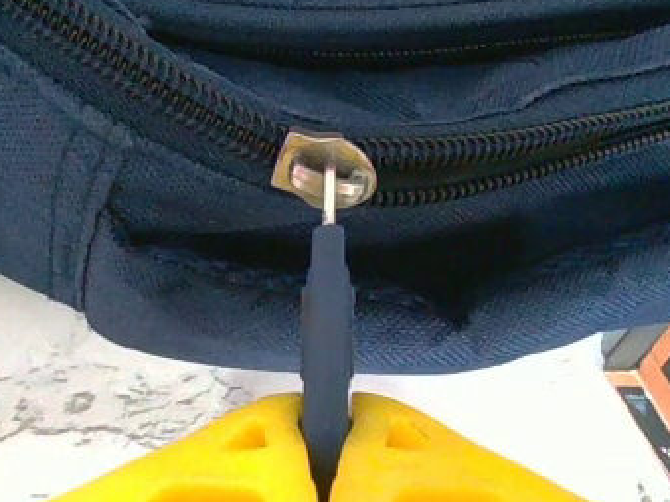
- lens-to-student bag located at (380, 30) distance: 137 mm
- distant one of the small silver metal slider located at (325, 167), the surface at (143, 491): the small silver metal slider located at (325, 167)
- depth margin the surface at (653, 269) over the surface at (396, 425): 53 mm
